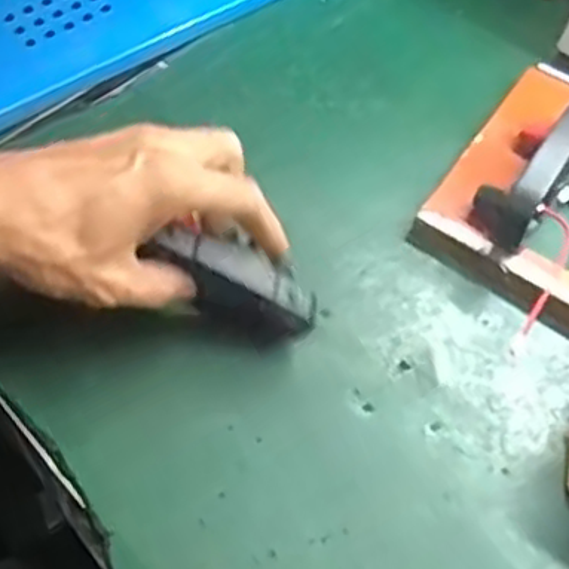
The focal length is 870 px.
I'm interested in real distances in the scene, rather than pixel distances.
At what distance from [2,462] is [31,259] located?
67.8 centimetres

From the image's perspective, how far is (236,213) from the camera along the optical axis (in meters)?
0.411

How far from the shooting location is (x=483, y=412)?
0.476 m

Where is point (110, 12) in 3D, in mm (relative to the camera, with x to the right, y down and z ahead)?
(-119, -188, 580)

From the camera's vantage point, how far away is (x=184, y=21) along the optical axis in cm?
57.8

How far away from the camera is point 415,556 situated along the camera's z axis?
437 millimetres

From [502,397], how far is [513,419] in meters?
0.012

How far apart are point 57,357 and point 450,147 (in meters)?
0.279

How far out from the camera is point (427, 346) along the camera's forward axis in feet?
1.605

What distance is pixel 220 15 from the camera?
0.587m

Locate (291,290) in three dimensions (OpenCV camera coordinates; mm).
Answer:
(2, 2, 446)

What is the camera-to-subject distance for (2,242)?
1.175 feet

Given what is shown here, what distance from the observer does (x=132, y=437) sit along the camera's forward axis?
1.464 feet

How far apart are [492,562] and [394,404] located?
0.082 m

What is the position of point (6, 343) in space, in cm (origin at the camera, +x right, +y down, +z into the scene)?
(-14.6, 3.2, 44.8)

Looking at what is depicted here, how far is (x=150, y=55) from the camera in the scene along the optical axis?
57.2 centimetres
